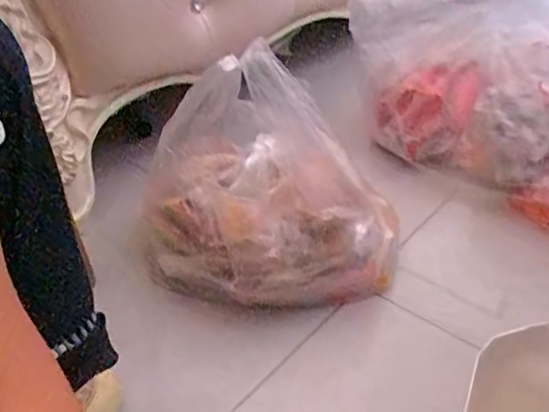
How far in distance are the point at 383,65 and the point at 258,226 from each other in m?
0.36

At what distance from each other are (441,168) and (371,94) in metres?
0.15

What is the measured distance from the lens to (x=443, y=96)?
79.9cm

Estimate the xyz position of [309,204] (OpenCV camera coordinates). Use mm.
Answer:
(37, -1, 608)

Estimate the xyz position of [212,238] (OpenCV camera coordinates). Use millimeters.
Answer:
(-64, 33, 596)

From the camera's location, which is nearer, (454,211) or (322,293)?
(322,293)

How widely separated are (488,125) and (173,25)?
44.6 centimetres

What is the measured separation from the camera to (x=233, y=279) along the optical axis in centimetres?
61.1

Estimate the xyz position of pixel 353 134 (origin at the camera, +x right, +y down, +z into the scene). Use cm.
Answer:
(12.8, -11.7, 93.9)

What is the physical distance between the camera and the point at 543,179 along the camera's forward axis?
2.487ft

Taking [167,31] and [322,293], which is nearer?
[322,293]

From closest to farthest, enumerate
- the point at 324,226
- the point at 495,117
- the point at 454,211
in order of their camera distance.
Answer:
the point at 324,226 → the point at 495,117 → the point at 454,211

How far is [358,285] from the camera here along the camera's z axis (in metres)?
0.66

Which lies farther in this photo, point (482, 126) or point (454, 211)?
point (454, 211)

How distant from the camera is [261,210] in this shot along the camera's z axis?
1.941ft

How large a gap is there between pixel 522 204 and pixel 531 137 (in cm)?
9.6

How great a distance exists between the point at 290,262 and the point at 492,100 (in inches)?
14.77

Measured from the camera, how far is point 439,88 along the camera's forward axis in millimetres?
797

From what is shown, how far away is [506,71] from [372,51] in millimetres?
179

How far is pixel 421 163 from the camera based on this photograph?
0.86 m

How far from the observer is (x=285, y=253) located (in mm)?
588

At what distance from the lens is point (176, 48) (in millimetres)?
803

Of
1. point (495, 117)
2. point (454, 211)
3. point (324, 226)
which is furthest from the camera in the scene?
point (454, 211)
